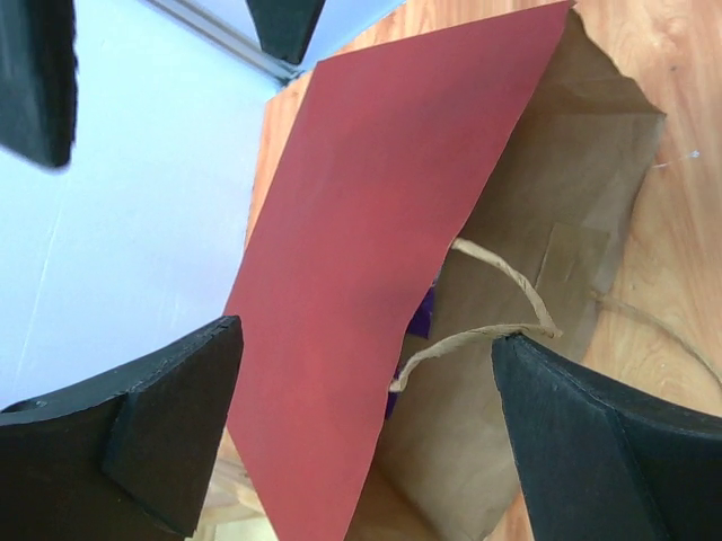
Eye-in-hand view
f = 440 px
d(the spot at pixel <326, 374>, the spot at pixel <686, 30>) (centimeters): 32
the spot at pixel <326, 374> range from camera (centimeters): 24
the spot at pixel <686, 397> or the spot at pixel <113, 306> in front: spot at pixel <686, 397>
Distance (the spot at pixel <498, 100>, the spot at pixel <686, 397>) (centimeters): 20
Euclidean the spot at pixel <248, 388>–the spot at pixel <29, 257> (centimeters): 34
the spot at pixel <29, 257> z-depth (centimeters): 48
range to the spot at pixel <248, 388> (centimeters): 32
